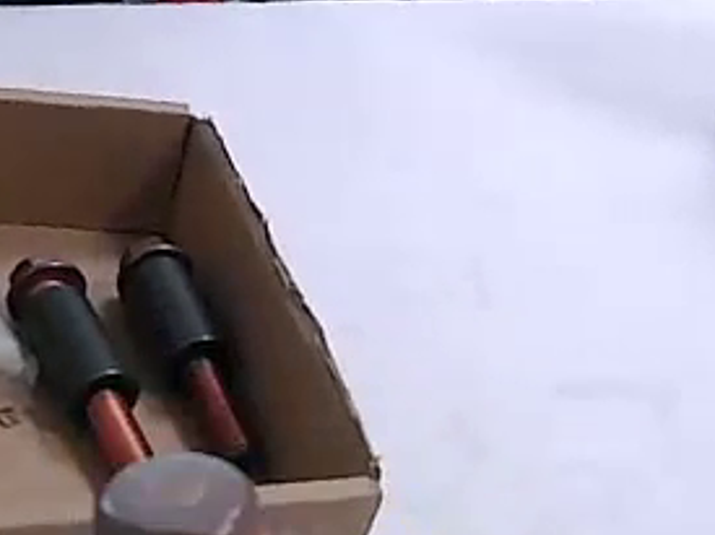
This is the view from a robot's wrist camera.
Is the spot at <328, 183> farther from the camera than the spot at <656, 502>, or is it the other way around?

The spot at <328, 183>.

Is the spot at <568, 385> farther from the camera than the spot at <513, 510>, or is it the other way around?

The spot at <568, 385>.

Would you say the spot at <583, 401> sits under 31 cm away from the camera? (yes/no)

No.

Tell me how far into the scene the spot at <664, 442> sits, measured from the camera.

40 cm.

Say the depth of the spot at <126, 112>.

41 cm.

